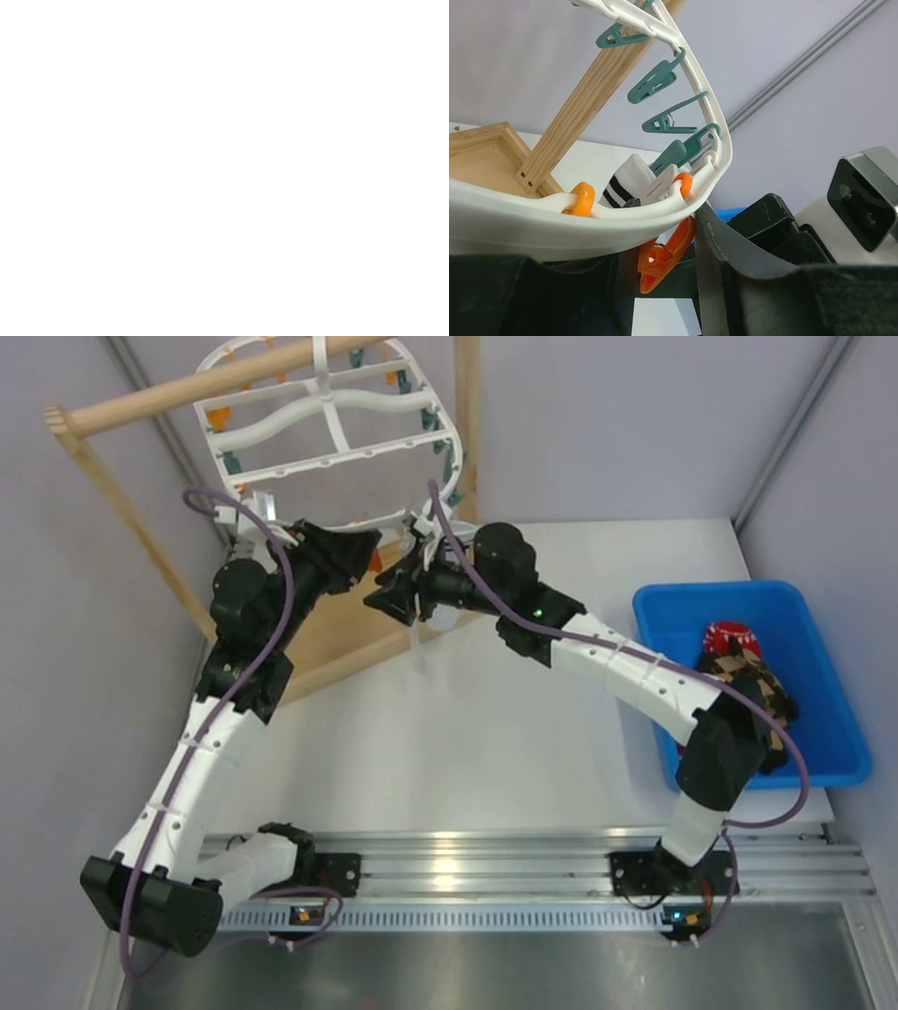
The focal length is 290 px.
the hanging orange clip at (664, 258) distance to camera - 15 cm.
